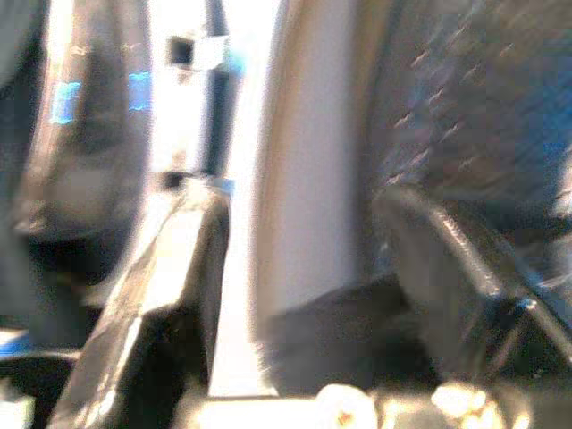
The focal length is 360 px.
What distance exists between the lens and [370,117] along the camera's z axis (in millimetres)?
265

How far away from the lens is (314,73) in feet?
0.757

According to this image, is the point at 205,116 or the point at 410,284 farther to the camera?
the point at 205,116

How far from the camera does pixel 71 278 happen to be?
296mm

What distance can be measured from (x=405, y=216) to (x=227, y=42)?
199mm

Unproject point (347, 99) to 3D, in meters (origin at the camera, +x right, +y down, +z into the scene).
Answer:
(0.041, -0.076, 0.245)

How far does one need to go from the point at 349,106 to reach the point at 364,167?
0.048m

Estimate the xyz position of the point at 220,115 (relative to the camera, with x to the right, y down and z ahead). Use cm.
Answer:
(-4.5, -6.4, 24.2)

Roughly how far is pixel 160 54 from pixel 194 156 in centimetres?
7.5

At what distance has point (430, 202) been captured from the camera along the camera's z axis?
3.05 inches

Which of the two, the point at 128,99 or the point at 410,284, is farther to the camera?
the point at 128,99

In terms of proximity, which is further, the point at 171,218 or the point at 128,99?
the point at 128,99

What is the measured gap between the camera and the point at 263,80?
0.234 meters

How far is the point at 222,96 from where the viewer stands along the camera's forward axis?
0.785 ft

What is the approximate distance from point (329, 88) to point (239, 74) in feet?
0.197

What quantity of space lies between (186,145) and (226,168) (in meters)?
0.033

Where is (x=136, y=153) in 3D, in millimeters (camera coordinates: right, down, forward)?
(-110, -43, 263)

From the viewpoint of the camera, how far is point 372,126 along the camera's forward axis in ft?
0.880

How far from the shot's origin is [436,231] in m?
0.072

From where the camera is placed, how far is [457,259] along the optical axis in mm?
66
